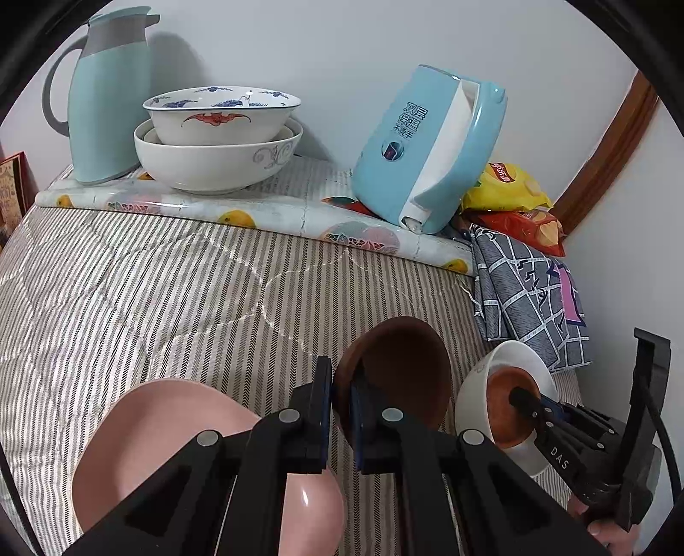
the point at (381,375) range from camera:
13.3 centimetres
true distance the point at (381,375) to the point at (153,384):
12.2 centimetres
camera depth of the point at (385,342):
12.8 centimetres
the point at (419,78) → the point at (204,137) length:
22.9 centimetres
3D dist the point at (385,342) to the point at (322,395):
5.3 centimetres
